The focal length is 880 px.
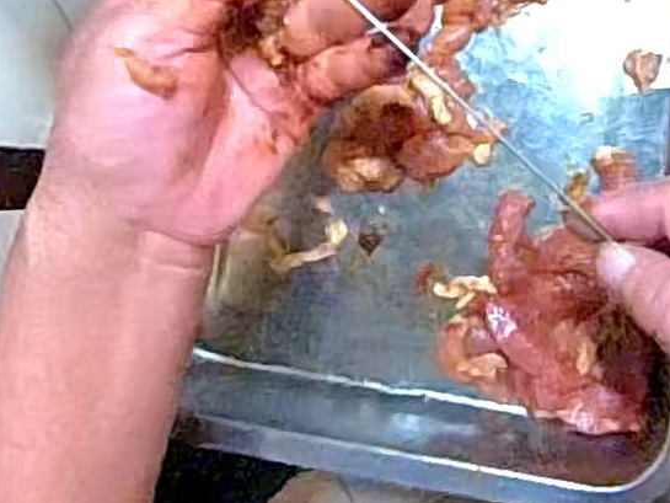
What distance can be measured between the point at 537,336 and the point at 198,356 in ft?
0.493

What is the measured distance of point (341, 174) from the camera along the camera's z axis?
38.7 centimetres

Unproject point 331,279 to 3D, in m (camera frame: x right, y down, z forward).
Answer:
(0.000, 0.012, 0.402)

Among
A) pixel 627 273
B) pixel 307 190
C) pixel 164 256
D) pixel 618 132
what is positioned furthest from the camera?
pixel 307 190

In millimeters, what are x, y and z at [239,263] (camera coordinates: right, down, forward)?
(-41, 4, 417)

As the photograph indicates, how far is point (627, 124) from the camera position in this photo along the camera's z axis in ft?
1.169

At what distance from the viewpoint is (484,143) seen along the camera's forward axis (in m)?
0.368

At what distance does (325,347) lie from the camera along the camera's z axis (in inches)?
15.97

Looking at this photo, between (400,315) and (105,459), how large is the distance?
132mm

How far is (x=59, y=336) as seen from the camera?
305 millimetres

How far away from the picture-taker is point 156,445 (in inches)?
13.26

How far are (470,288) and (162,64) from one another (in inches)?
6.52

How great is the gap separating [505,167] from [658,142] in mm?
65

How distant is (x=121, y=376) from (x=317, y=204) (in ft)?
0.394

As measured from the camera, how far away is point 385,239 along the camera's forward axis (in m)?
0.391

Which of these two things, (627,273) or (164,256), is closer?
(627,273)

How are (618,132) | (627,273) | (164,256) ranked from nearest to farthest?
1. (627,273)
2. (164,256)
3. (618,132)

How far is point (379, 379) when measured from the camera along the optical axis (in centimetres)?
40.0

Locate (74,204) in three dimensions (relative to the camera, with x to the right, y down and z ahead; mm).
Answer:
(-79, -16, 293)

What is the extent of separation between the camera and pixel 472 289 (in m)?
0.374

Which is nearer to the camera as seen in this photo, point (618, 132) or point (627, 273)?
point (627, 273)

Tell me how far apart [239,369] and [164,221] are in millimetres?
135
